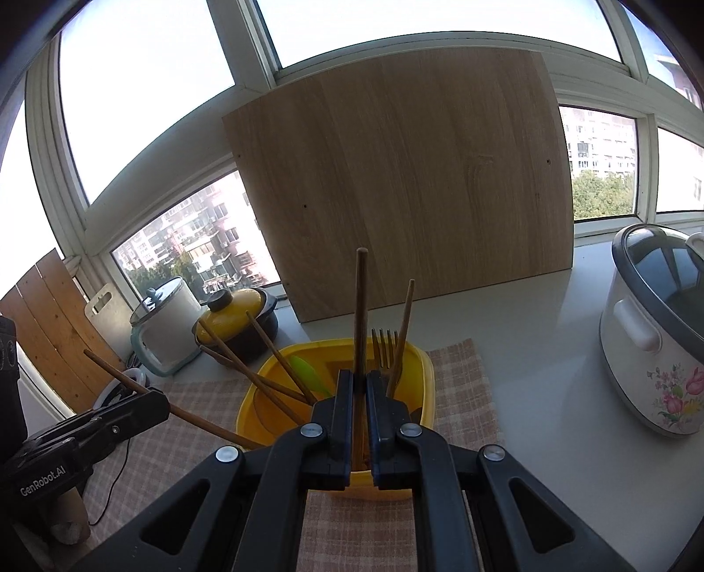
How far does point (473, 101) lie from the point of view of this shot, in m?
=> About 0.288 m from the camera.
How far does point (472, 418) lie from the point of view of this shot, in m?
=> About 0.266 m from the camera.
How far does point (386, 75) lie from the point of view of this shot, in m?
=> About 0.284 m from the camera.
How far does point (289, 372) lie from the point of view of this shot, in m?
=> About 0.230 m from the camera.
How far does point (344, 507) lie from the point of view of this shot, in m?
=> About 0.228 m from the camera.
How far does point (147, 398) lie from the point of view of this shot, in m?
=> About 0.112 m from the camera.
